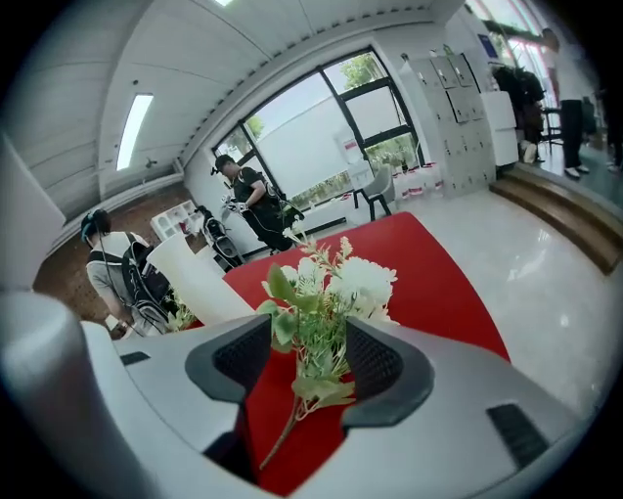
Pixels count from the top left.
**How far is the spot at pixel [185, 147] from me, looking through this camera? Tell me briefly.**
210 cm or so.

**Need depth of the spot at pixel [398, 307] from the camera. Tell me briefly.**
Estimated at 18 cm.

**Tell me the depth offset from the spot at pixel [399, 207] to the spot at pixel [284, 174]. Tell me briefly.**
Approximately 69 cm.

**What's the camera depth reading for the spot at pixel [324, 180]? Tell me briefly.**
256 cm, roughly.

